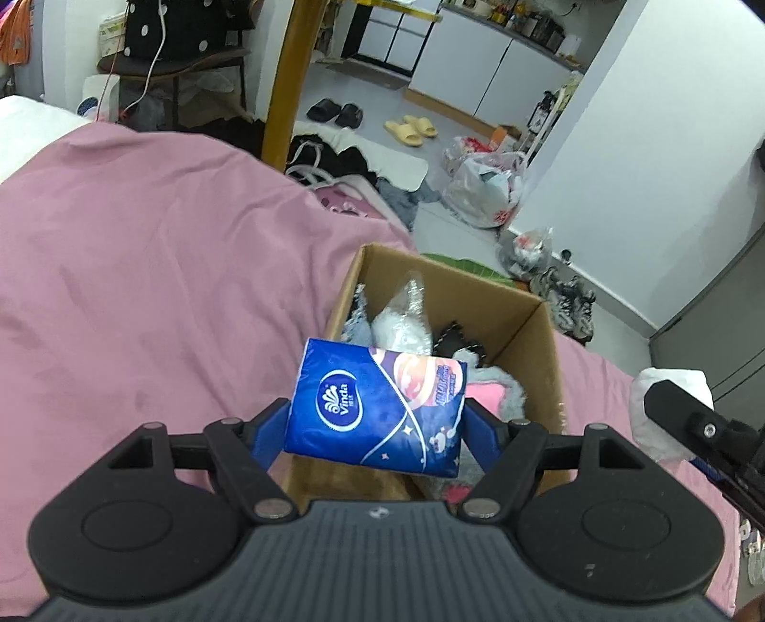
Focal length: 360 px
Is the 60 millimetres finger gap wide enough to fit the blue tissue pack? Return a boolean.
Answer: True
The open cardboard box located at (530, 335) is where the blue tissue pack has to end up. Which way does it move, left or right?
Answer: Right.
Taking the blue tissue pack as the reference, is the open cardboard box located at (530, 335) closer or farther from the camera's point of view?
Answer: Farther.
